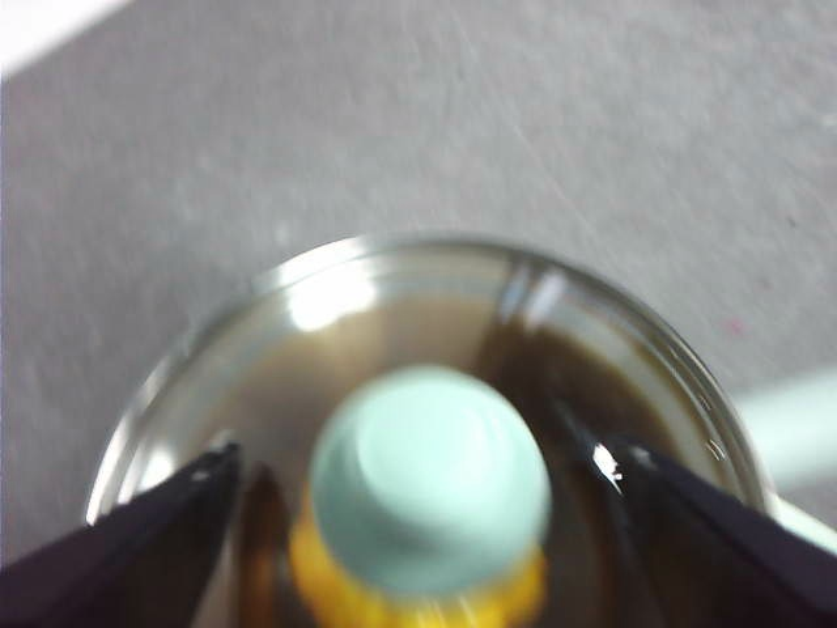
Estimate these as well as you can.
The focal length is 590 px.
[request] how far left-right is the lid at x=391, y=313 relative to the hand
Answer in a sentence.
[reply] The horizontal offset in the image from the tool tip to the lid at x=391, y=313 is 1.2 centimeters left.
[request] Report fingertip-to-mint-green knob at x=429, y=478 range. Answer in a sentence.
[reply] The distance separating the mint-green knob at x=429, y=478 from the fingertips is 2.2 centimeters.
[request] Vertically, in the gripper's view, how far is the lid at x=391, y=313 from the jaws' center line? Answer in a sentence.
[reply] The up/down move of the end effector in its own frame that lines it up with the lid at x=391, y=313 is 0.7 centimeters up.
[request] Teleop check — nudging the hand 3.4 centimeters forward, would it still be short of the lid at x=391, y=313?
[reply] Yes.
